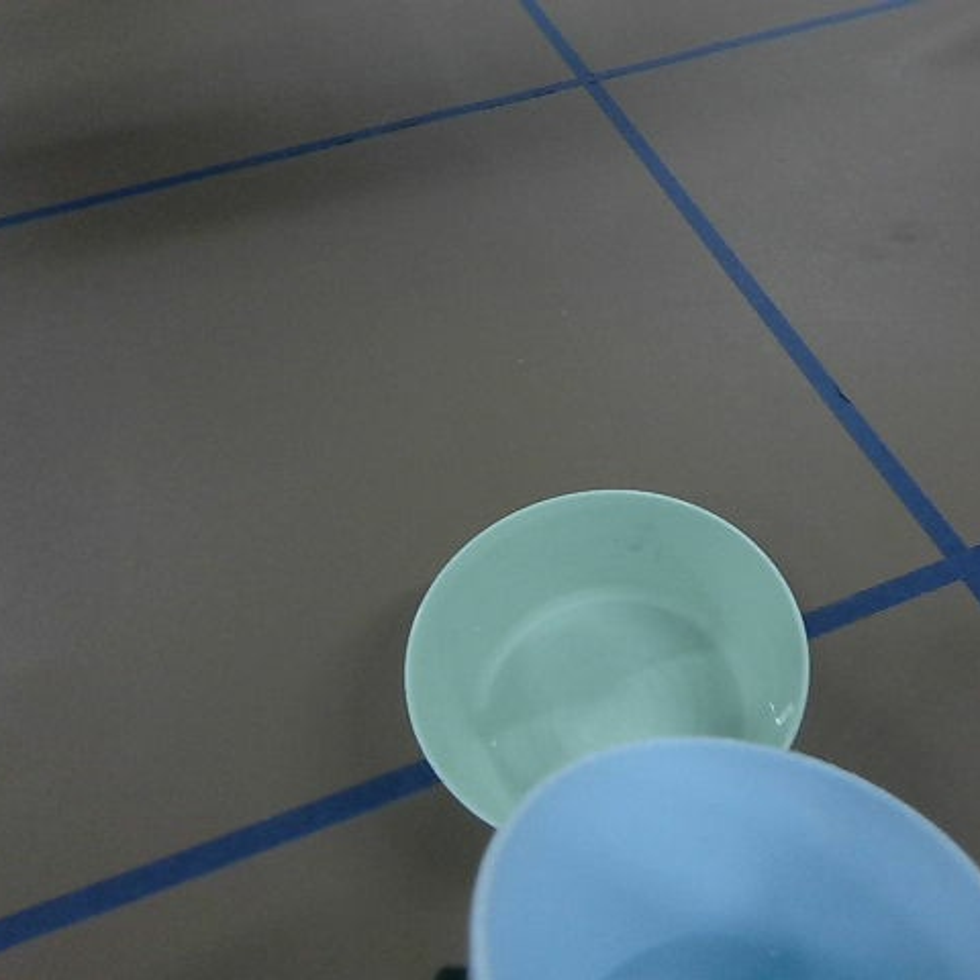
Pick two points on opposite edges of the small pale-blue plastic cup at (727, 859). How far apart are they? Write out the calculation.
Actual span: about 8.4 cm
Edge pixels: (484, 859), (968, 859)
Span in pixels = 968 - 484 = 484 px
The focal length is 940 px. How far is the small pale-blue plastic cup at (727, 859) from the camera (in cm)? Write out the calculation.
Distance from the camera = focal length * actual span / span in pixels = 940 * 8.4 / 484 = 16.3 cm
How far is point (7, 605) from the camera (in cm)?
34.9
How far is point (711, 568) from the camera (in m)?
0.312
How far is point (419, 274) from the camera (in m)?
0.462
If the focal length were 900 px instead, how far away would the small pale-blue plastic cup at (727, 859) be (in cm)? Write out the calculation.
Distance from the camera = focal length * actual span / span in pixels = 900 * 8.4 / 484 = 15.6 cm
